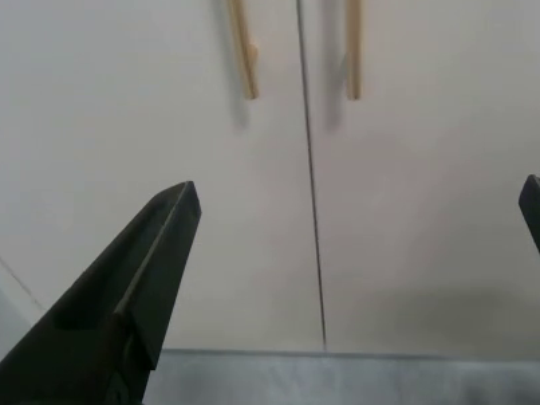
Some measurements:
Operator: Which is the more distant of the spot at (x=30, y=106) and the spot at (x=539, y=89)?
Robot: The spot at (x=30, y=106).
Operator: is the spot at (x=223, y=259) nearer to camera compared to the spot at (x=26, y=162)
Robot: No.
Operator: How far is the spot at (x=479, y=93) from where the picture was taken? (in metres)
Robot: 0.315 metres.
